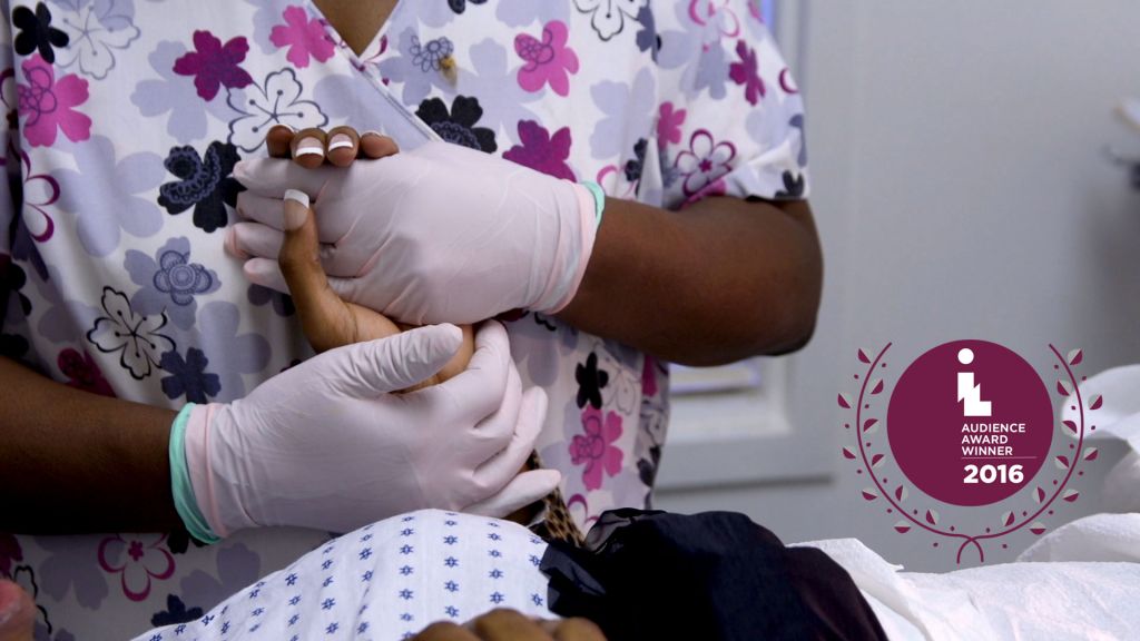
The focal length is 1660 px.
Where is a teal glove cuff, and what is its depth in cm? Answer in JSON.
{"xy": [184, 482], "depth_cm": 92.8}
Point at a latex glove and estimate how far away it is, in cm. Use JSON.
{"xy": [371, 439], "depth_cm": 91.1}
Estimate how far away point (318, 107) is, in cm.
98.4
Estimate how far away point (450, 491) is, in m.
0.938
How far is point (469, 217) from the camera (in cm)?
95.8
